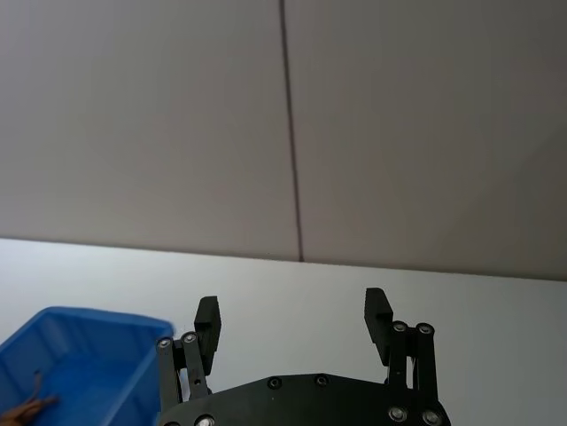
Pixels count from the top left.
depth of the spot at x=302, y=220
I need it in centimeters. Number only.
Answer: 53.9
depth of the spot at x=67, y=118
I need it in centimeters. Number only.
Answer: 56.9
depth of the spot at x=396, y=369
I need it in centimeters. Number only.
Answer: 13.1
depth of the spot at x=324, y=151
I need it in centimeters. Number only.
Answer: 47.6
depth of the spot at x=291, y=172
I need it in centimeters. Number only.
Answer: 50.5
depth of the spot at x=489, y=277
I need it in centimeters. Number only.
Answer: 48.3
